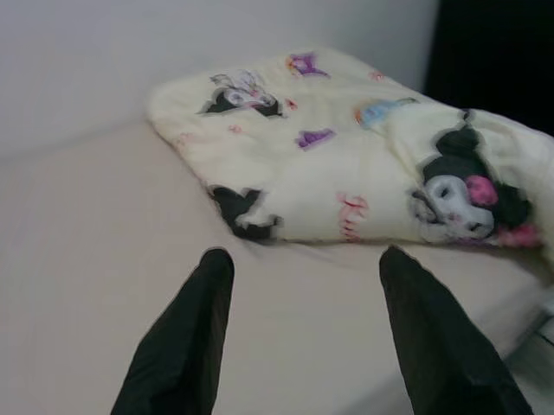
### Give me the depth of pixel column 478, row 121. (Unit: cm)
51.6

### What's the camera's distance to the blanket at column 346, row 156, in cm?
55.7

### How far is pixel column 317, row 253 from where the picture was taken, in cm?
55.8

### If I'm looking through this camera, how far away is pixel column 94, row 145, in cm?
86.6

